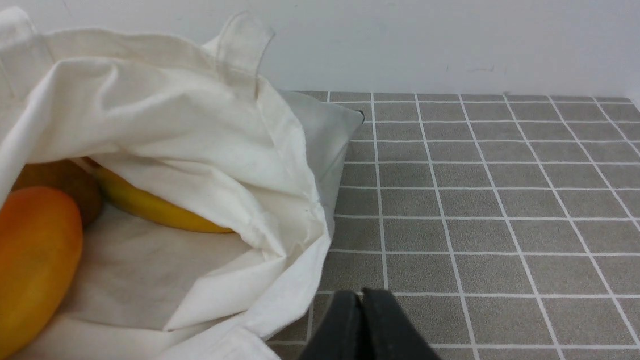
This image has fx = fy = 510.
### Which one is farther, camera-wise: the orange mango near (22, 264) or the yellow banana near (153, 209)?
The yellow banana

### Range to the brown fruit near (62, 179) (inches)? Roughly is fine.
16 in

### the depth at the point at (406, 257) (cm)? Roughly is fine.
39 cm

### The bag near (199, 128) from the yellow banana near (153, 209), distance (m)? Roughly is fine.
0.09 m

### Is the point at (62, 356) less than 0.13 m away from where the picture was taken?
No

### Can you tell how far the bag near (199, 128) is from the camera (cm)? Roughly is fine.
35 cm

